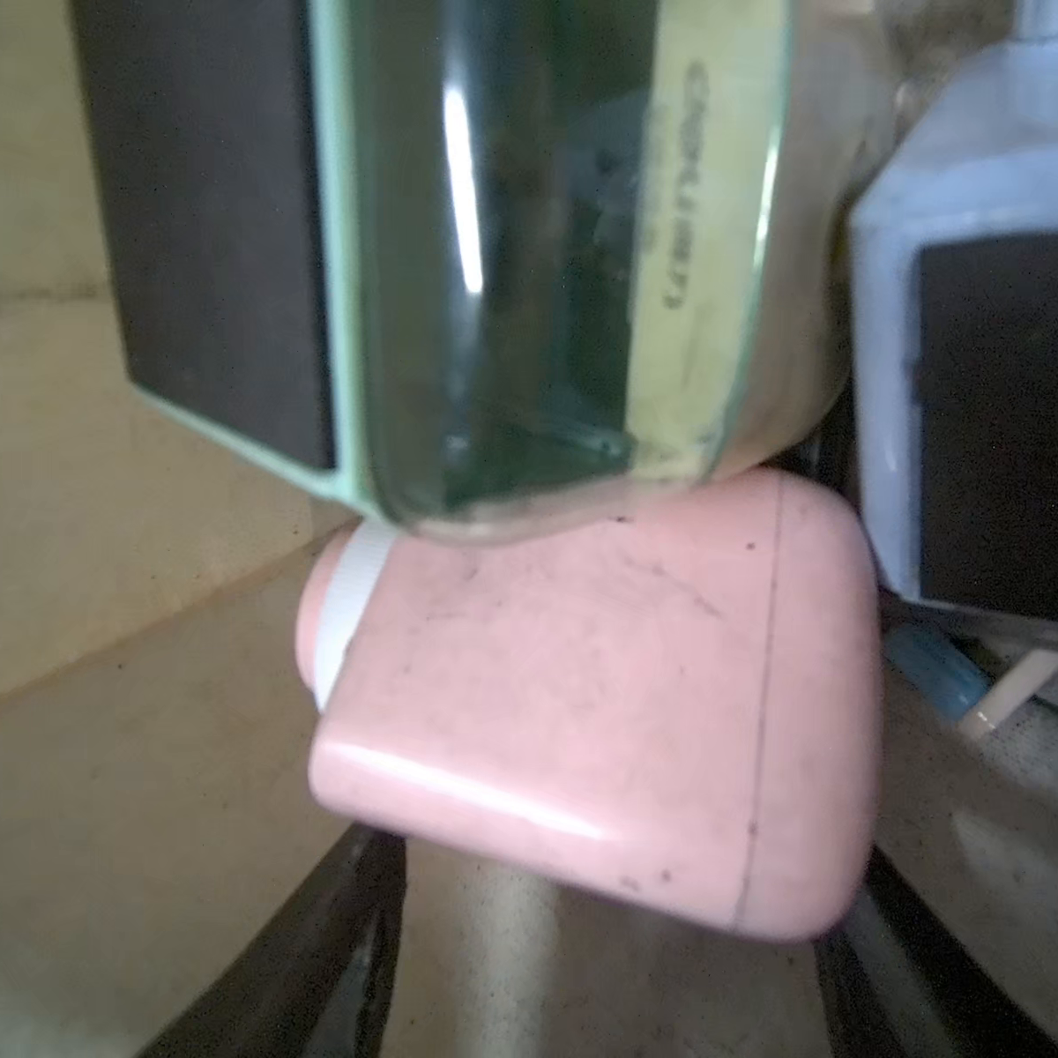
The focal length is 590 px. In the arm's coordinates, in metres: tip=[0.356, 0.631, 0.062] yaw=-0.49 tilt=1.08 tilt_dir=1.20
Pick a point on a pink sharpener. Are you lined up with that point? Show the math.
Pink sharpener: pixel (581, 716)
Spot straight below the gripper: (614, 855)
Error right in the image: about 0.004 m
Error up in the image: about 0.009 m
Image right, in the arm's axes = (cos(yaw), sin(yaw)) = (cos(-0.49), sin(-0.49)) = (0.882, -0.471)
Image up, in the arm's axes = (-sin(yaw), cos(yaw)) = (0.471, 0.882)
Move = error right * image right + error up * image up = 0.004 * (0.882, -0.471) + 0.009 * (0.471, 0.882) = (0.008, 0.006) m
Goal = tip + move = (0.356, 0.631) + (0.008, 0.006) = (0.364, 0.637) m
Length of the move = sqrt(0.008^2 + 0.006^2) = 0.010 m
Lined up (within 0.02 m)? 0.010 < 0.02, so yes
